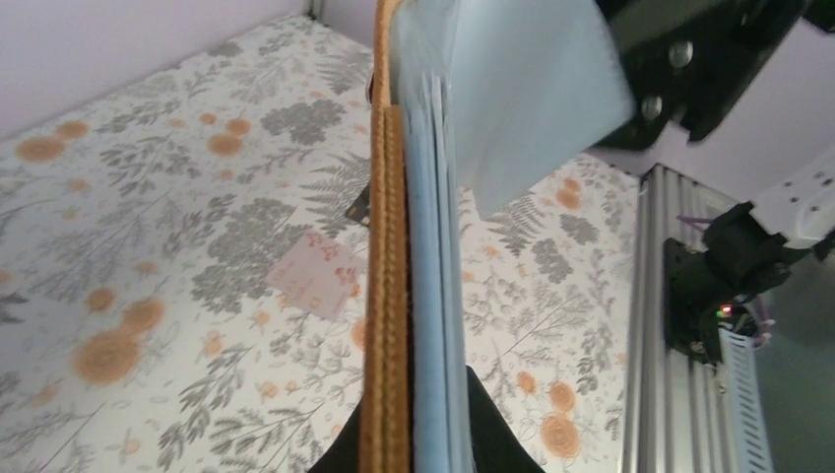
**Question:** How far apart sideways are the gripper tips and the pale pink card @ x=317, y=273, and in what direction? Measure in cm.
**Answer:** Left by 11.2 centimetres

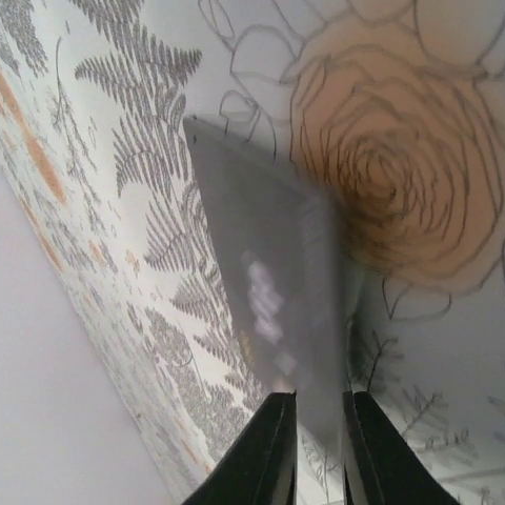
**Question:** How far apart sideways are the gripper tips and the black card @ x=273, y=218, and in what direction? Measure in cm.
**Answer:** Left by 1.1 centimetres

